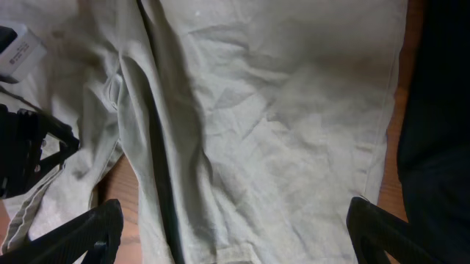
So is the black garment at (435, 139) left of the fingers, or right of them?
Right.
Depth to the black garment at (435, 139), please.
0.195 m.
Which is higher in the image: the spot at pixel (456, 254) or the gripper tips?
The gripper tips.
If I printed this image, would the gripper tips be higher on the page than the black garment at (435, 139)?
No.
